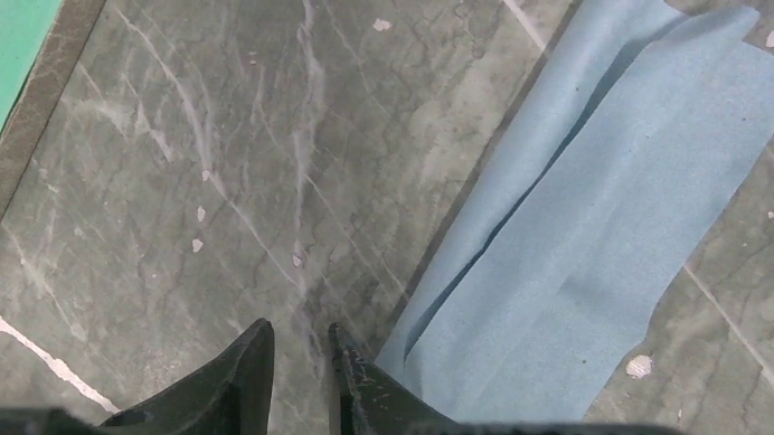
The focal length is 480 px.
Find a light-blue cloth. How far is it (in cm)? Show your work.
Location: (653, 109)
Edges: (495, 150), (682, 262)
Size in pixels = √((682 − 495)² + (262 − 150)²) = 218 px
Actual size ≈ 6.4 cm
Depth = focal length × actual size ÷ size in pixels = 480 × 6.4 ÷ 218 = 14.1 cm
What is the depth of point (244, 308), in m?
0.166
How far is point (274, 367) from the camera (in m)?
0.166
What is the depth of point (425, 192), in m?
0.152
